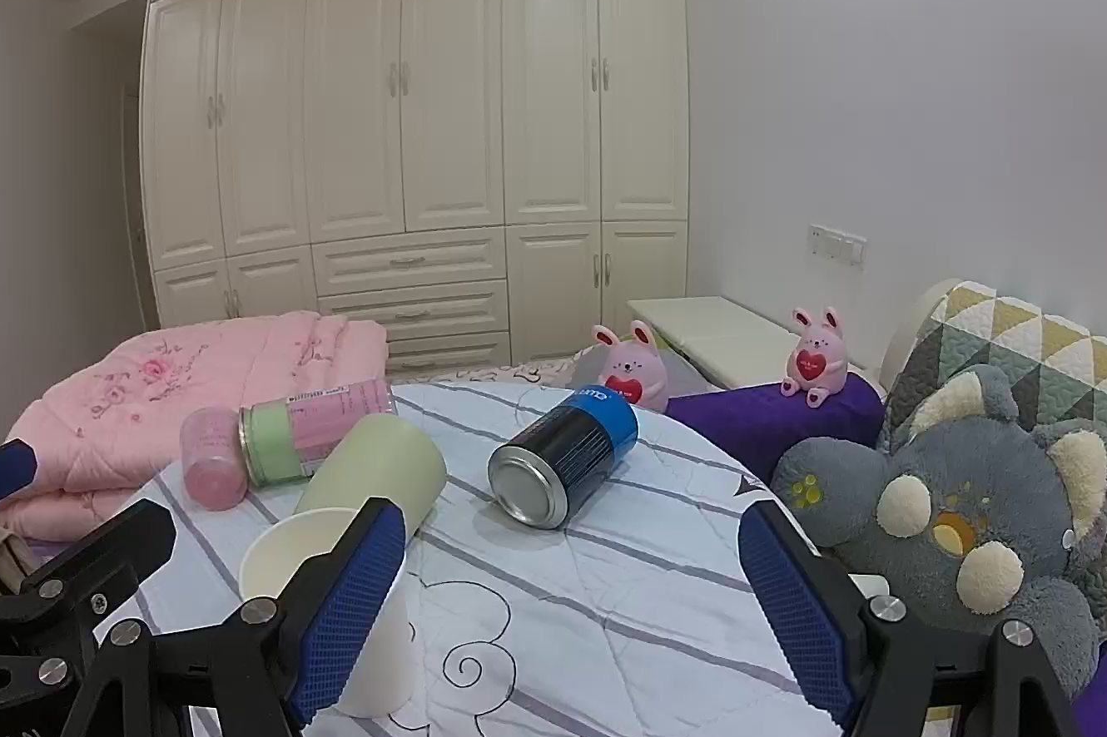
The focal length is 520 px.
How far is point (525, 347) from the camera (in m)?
2.130
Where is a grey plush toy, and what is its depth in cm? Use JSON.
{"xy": [983, 517], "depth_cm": 47.6}
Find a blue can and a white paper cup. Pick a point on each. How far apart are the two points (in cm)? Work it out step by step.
Blue can: pixel (543, 472), depth ≈ 31.4 cm
White paper cup: pixel (381, 683), depth ≈ 18.5 cm
Gap in the image plane ≈ 10.0 cm
Depth gap = 31.4 − 18.5 = 12.9 cm
Distance = √(gap in the image plane² + depth gap²) = √(10.0² + 12.9²) = 16.3 cm
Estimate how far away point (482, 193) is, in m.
1.875
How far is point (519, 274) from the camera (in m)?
2.023
